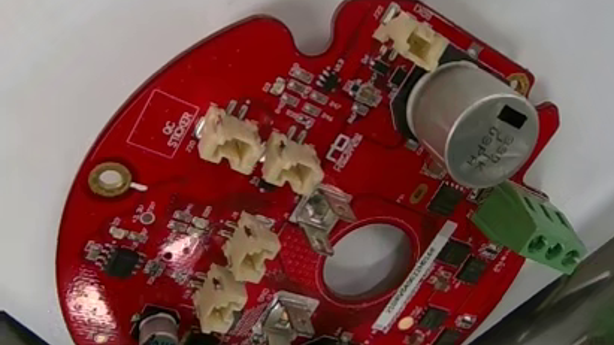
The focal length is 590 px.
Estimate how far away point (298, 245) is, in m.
0.103
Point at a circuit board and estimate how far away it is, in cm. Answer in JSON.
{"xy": [171, 220], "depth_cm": 9.3}
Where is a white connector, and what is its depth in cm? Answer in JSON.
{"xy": [239, 142], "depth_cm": 8.8}
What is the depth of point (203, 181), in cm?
9.2
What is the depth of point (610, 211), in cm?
12.6
